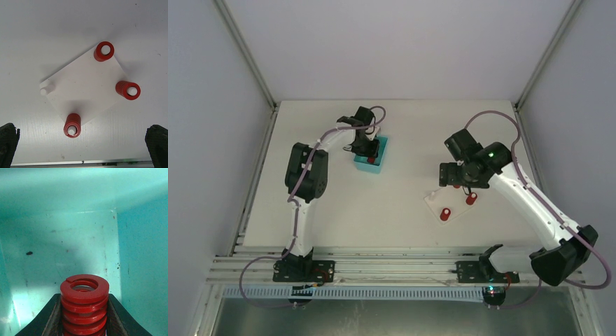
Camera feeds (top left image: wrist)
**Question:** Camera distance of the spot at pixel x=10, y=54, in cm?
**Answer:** ~28.0 centimetres.

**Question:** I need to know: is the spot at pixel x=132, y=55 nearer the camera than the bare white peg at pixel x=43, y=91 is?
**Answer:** No.

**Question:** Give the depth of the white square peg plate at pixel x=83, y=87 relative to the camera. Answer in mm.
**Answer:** ~282 millimetres.

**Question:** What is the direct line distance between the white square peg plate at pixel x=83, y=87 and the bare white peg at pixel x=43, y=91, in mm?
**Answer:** ~89 millimetres.

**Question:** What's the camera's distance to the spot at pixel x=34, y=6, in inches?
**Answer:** ~10.8 inches.

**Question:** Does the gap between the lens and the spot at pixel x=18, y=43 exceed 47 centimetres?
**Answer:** No.

